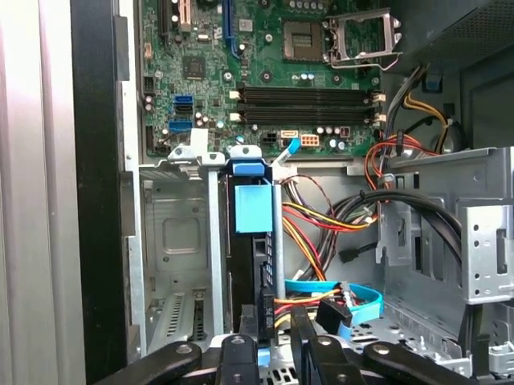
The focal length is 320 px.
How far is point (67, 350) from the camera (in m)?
0.306
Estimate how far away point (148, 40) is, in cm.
29.6
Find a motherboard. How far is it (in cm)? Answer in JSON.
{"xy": [238, 70], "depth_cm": 31.1}
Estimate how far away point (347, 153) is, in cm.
33.1
